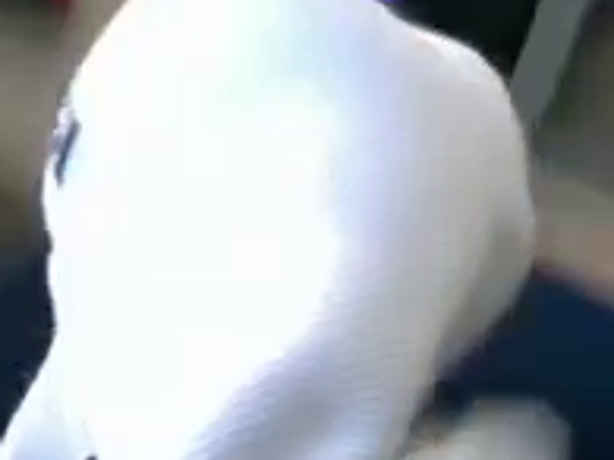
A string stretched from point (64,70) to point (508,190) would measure 240.8 cm.
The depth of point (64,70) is 240.2 cm.
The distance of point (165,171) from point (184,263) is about 1.3 cm.
